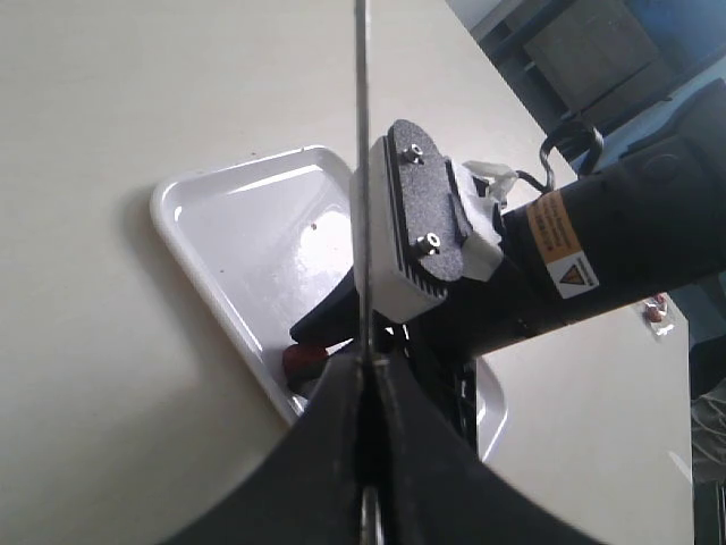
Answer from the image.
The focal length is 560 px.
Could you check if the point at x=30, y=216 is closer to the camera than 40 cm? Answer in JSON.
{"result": true}
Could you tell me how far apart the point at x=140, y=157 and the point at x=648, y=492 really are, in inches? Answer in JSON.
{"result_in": 20.8}
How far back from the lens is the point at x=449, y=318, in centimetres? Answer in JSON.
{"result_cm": 22.6}
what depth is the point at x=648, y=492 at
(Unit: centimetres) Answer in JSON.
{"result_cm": 53.0}
